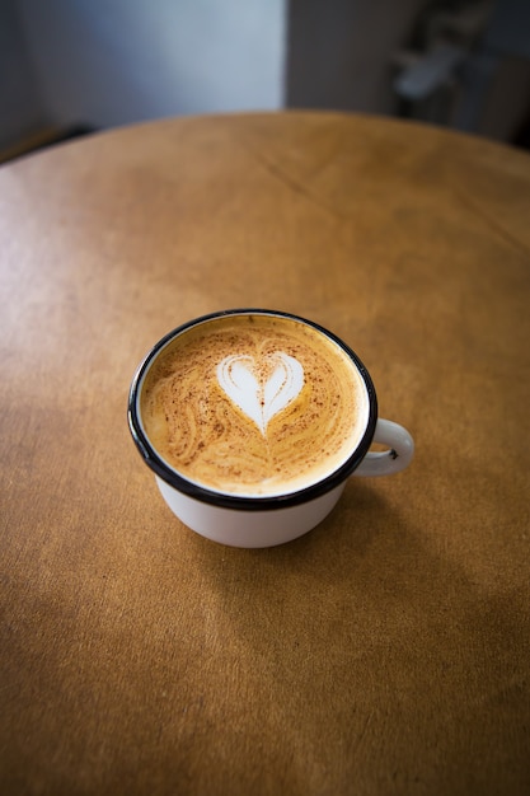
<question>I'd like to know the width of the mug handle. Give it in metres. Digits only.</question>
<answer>0.024</answer>
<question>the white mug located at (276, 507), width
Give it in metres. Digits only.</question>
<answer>0.098</answer>
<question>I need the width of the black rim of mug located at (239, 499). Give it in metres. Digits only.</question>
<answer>0.089</answer>
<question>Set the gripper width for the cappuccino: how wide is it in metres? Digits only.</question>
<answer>0.095</answer>
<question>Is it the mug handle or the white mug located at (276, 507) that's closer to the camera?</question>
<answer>white mug</answer>
